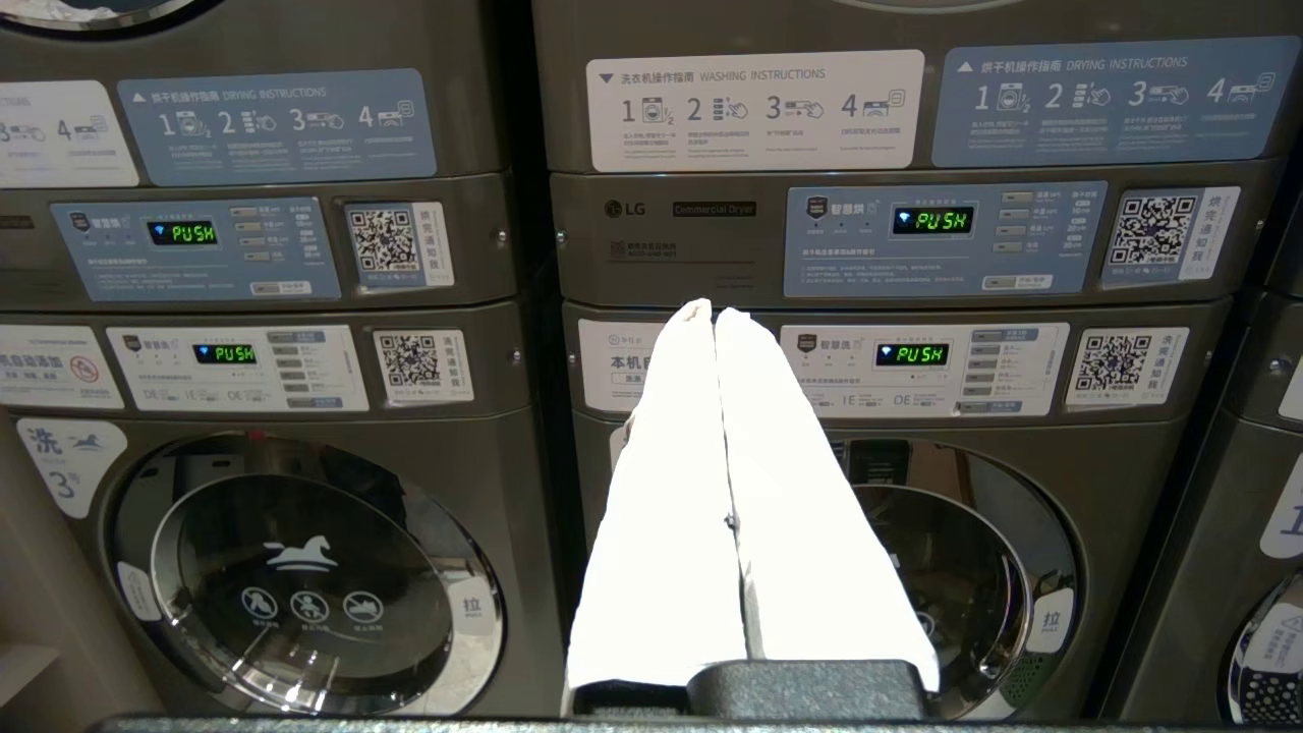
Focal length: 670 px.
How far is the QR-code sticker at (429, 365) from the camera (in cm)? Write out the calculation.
Physical size ≈ 9.4 cm
Edges: (380, 368), (466, 363)
Apparent size = √((466 - 380)² + (368 - 363)²) = 86 px
Distance = focal length × physical size / apparent size = 670 × 9.4 / 86 = 73.2 cm
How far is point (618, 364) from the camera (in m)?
0.706
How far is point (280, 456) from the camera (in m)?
0.795
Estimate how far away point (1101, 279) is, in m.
0.627
